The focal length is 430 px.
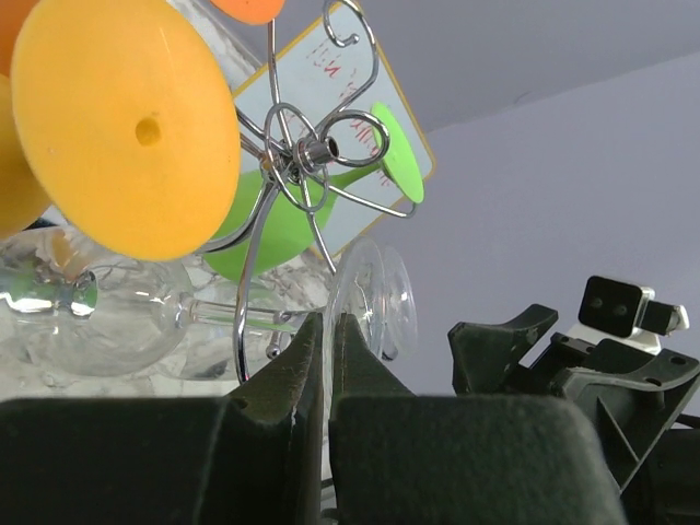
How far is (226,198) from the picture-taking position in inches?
5.75

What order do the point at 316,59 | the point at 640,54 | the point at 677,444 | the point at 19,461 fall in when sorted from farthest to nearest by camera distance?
the point at 640,54 > the point at 316,59 > the point at 677,444 > the point at 19,461

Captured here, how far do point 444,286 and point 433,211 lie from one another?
0.567ft

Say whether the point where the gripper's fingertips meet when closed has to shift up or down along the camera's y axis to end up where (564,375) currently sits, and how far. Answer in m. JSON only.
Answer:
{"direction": "down", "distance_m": 0.033}

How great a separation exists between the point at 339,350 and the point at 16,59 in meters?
0.097

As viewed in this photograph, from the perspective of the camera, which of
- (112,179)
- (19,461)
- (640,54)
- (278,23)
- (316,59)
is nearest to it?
(19,461)

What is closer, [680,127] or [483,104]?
[680,127]

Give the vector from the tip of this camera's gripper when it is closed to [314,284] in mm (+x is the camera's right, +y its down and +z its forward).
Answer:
(-68, 14, 672)

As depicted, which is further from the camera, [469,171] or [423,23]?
[469,171]

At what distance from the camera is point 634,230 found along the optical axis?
0.746 m

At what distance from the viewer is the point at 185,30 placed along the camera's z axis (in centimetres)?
12.9

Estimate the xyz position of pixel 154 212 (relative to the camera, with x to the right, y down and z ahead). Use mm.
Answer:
(-57, -16, 123)

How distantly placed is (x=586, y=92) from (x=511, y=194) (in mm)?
246

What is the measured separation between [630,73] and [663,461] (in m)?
0.791

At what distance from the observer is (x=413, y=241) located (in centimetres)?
95.7

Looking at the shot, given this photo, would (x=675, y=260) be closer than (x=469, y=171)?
Yes

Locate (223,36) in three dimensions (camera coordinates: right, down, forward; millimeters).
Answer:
(-211, -376, 690)

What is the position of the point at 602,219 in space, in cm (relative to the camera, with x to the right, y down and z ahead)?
(45.4, -8.9, 77.7)

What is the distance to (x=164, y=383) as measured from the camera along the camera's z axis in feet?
1.622

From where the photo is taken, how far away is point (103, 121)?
4.30 inches

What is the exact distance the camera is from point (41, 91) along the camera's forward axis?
96mm

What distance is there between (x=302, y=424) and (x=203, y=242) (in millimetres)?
84

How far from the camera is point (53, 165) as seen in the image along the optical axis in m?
0.098

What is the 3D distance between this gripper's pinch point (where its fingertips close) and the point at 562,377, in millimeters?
127

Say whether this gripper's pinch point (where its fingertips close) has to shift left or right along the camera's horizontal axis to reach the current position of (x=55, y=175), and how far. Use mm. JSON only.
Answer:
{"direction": "left", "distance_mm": 63}

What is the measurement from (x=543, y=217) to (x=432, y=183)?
0.833 ft

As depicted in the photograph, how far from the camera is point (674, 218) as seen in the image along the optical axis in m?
0.721
